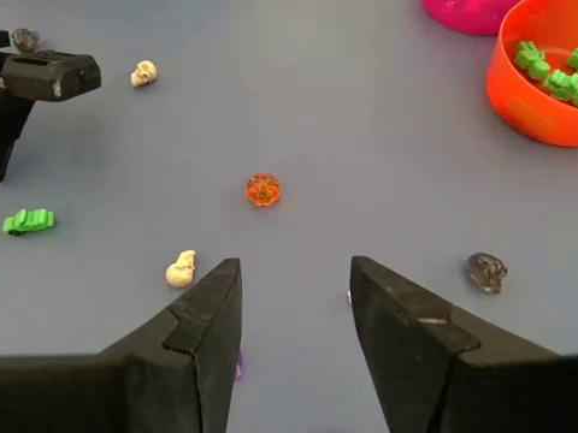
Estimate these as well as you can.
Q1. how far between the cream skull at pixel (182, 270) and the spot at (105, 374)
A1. 8.2in

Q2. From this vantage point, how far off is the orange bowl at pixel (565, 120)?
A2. 10.3in

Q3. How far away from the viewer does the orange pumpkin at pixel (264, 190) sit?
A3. 10.4in

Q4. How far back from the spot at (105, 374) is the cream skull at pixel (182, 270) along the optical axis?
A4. 7.9in

